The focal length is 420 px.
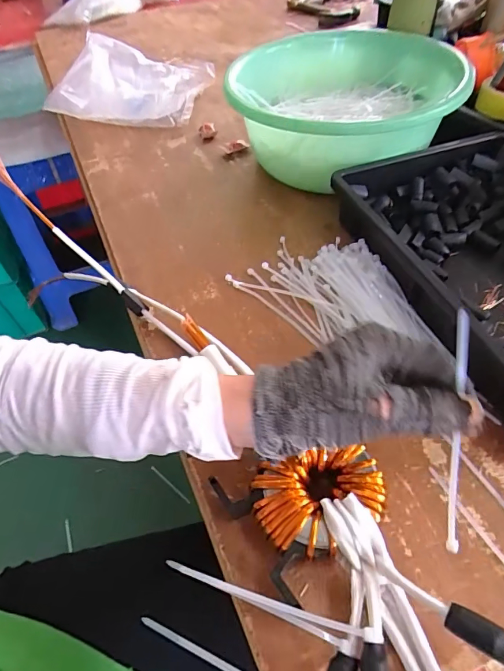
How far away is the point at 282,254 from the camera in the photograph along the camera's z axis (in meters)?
0.492

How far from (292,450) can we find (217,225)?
399 mm

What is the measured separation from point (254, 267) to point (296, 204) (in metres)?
0.139

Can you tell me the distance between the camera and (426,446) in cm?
33.7

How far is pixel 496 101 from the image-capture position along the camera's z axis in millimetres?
621

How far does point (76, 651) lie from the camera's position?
343mm

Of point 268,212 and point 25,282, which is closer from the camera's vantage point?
point 268,212

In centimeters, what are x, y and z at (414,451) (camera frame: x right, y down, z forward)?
(13.1, 9.3, 33.5)

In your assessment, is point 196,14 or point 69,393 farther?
point 196,14

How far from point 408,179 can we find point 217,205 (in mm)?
254

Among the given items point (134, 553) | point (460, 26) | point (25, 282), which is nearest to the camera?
point (134, 553)

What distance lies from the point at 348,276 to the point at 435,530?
10.00 inches

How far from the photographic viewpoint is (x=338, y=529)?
261 mm

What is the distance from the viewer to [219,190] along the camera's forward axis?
0.613 m

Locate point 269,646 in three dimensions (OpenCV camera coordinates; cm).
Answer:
(1.1, 19.5, 26.0)

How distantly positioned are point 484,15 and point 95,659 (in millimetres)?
1134

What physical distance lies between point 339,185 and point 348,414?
1.141 feet

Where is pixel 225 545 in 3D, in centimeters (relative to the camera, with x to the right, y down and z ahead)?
(-1.9, 15.0, 29.6)

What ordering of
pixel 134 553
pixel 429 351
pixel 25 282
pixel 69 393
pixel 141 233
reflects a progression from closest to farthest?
pixel 429 351, pixel 69 393, pixel 134 553, pixel 141 233, pixel 25 282

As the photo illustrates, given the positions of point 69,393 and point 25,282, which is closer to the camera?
point 69,393

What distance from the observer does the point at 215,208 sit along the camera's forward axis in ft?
1.923

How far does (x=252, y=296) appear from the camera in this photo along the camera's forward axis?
17.94 inches

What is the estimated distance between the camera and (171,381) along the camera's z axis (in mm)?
246
